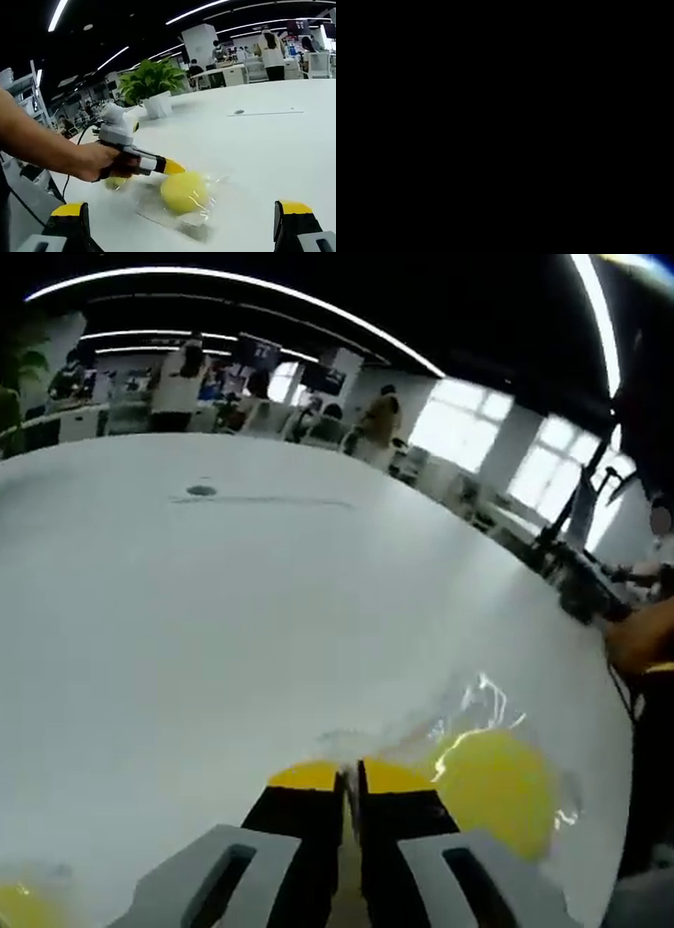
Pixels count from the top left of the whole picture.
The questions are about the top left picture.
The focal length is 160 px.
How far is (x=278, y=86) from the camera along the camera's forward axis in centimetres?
71.4

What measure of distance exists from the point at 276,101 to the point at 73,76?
6382 millimetres

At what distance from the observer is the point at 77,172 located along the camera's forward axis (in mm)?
247

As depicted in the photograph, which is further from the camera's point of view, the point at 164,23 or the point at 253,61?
the point at 164,23

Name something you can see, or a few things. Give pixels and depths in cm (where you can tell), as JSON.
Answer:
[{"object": "wide white tabletop", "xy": [330, 153]}, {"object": "potted plant", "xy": [153, 88], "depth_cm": 80.1}, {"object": "clear bag", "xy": [166, 216]}, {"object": "yellow ball", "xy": [184, 191], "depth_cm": 23.6}]

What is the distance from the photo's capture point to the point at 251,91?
2.574ft

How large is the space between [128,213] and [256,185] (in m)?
0.252

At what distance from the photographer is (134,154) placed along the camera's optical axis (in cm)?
27.9

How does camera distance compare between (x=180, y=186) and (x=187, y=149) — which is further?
(x=187, y=149)

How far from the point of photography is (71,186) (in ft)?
1.534

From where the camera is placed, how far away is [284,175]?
0.703 ft

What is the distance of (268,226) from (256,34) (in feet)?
22.473

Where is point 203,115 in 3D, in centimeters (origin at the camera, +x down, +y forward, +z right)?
(-5.0, 67.8, 15.5)

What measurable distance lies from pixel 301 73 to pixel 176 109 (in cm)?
264.7

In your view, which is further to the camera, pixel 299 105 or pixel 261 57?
pixel 261 57

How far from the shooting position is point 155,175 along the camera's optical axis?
0.374 meters

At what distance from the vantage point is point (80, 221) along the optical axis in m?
0.070

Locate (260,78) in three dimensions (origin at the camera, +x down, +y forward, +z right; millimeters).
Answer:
(-983, 2627, 1813)
